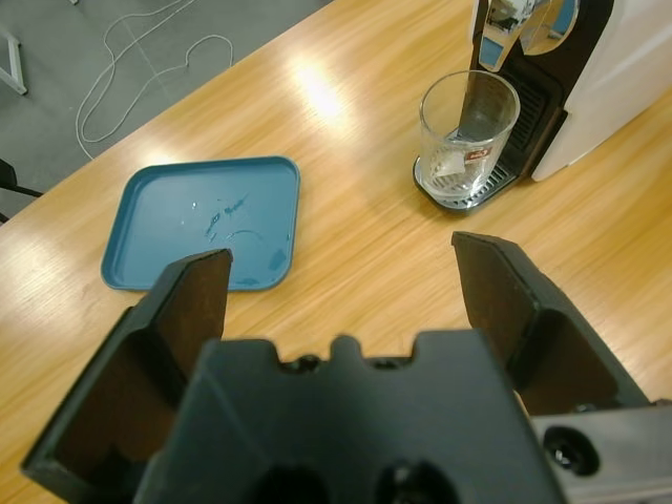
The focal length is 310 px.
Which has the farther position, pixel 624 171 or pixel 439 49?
pixel 439 49

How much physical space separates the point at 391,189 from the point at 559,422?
32.3cm

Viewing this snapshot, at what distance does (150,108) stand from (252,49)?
24.13 inches

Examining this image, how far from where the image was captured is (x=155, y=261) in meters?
0.373

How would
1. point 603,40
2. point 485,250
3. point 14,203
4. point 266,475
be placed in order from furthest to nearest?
point 14,203 → point 603,40 → point 485,250 → point 266,475

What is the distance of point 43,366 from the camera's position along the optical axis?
0.355 metres

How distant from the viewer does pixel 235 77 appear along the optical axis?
17.89 inches

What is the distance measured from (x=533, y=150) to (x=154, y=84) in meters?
2.057

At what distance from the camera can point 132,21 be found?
193.7 centimetres

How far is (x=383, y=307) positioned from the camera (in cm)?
30.8

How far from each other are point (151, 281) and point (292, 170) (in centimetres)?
21.1

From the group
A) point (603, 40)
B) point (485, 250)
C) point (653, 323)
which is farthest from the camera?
point (653, 323)

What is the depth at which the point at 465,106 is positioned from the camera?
0.920 ft

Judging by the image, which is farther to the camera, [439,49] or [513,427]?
[439,49]

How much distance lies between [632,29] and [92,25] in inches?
119.49

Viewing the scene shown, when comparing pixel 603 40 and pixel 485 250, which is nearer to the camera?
pixel 485 250

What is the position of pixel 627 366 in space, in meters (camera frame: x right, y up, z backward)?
(0.236, -0.079, -0.254)

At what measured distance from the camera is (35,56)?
2059mm

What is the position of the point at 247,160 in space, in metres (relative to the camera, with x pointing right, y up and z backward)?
(-0.119, 0.139, -0.387)

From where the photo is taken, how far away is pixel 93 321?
362mm

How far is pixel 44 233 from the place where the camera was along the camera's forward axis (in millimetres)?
421

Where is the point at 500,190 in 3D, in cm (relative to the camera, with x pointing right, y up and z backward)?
(15.2, 7.9, -30.0)

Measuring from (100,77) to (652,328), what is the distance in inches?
101.81
